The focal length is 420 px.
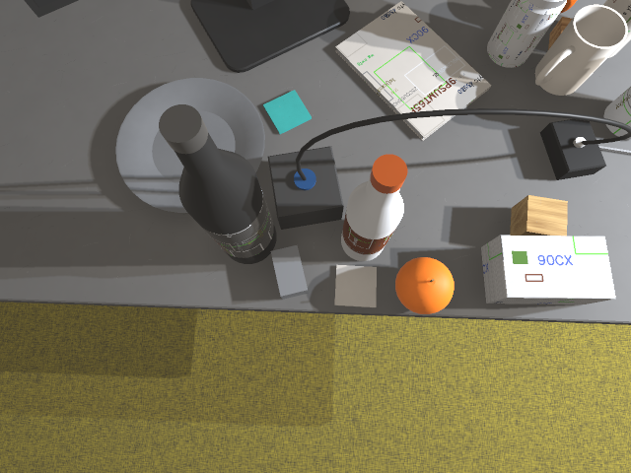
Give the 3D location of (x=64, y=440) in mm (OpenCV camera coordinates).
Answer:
(-780, 636, 1310)

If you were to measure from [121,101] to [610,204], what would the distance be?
0.729 metres

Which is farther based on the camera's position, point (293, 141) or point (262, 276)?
point (293, 141)

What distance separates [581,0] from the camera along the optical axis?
2.247ft

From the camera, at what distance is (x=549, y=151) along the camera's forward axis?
60.5 centimetres

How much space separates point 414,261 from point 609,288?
228 millimetres

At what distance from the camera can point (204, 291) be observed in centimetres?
56.4

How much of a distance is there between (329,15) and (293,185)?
319mm

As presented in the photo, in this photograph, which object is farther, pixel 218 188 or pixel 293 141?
pixel 293 141

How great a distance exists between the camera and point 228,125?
62.5 cm

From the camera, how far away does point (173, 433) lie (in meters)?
1.313

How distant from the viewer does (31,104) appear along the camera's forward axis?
2.106 ft

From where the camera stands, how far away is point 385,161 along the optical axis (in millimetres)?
361

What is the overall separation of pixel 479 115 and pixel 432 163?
0.108 meters

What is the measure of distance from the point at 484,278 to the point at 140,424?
1207 mm

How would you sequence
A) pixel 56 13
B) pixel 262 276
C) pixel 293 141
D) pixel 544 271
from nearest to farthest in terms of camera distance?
pixel 544 271 < pixel 262 276 < pixel 293 141 < pixel 56 13

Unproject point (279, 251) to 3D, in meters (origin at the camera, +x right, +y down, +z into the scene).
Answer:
(-0.047, 0.020, 0.546)

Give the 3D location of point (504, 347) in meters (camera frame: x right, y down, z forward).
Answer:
(0.615, 0.361, 1.373)

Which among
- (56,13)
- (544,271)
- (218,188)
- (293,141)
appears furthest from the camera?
(56,13)

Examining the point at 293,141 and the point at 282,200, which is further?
the point at 293,141

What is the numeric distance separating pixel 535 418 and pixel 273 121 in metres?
1.259

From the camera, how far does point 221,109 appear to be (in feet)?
2.061

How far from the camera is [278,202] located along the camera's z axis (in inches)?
21.00
